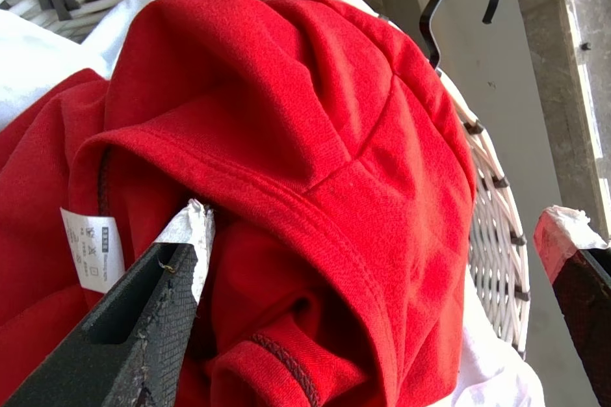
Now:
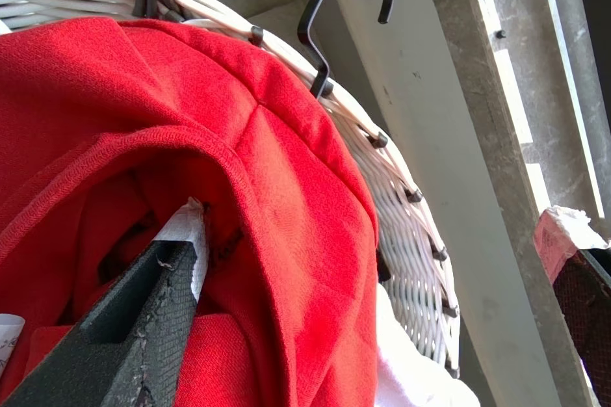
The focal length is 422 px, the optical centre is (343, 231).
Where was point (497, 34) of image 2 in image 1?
[583, 46]
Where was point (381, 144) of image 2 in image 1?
[478, 130]
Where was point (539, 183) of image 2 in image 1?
[608, 194]
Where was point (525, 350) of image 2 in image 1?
[573, 367]
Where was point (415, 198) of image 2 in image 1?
[502, 184]
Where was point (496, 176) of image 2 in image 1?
[565, 184]
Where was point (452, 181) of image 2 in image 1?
[517, 188]
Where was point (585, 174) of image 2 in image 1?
out of view
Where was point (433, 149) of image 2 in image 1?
[501, 155]
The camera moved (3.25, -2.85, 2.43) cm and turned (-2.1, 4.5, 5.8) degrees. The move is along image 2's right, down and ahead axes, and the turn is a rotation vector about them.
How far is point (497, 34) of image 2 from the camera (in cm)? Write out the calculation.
In image 1: (583, 46)
Lens distortion: small
Corrected for the turn = (583, 46) rotated by (2.1, -4.5, -5.8) degrees = (525, 14)
Shift in x = 525 − 497 = 28 px
Pixels from centre = 525 − 343 = 182 px
Depth = (focal length × move right − pixels from centre × move ahead) / shift = (422 × 3.25 − 182 × 2.43) / 28 = (1371.5 − 442.26) / 28 = 929.24 / 28 = 33.2 cm
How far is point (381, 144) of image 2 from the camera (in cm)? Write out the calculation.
In image 1: (478, 130)
Lens distortion: small
Corrected for the turn = (478, 130) rotated by (2.1, -4.5, -5.8) degrees = (432, 104)
Shift in x = 432 − 381 = 51 px
Pixels from centre = 432 − 343 = 89 px
Depth = (focal length × move right − pixels from centre × move ahead) / shift = (422 × 3.25 − 89 × 2.43) / 51 = (1371.5 − 216.27) / 51 = 1155.23 / 51 = 22.7 cm
